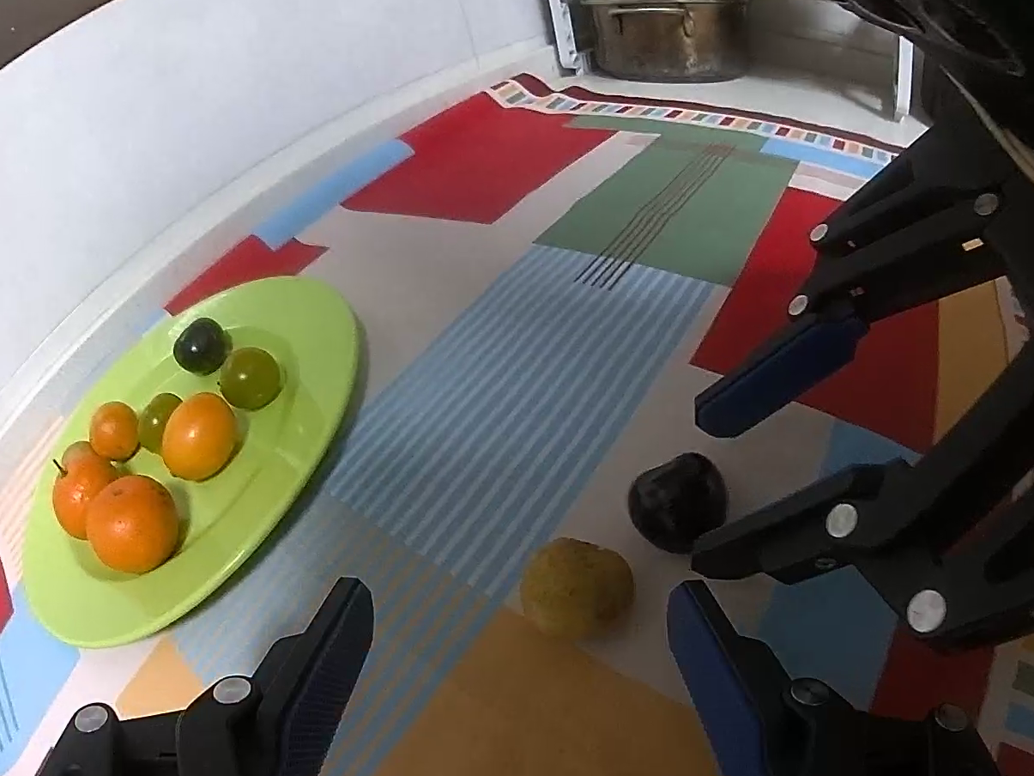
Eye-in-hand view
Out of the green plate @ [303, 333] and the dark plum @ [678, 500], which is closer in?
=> The dark plum.
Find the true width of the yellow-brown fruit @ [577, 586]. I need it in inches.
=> 1.1 in.
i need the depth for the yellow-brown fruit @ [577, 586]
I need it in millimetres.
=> 123 mm.
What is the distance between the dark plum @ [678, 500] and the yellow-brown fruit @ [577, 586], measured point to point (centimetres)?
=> 3.5 cm.
